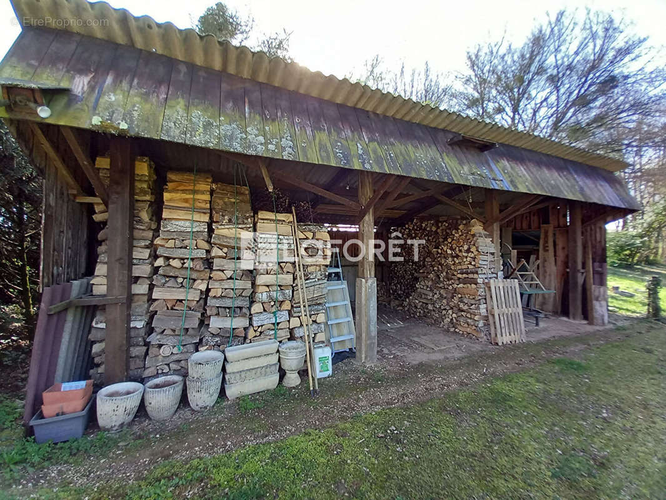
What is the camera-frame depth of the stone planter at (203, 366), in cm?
257.4
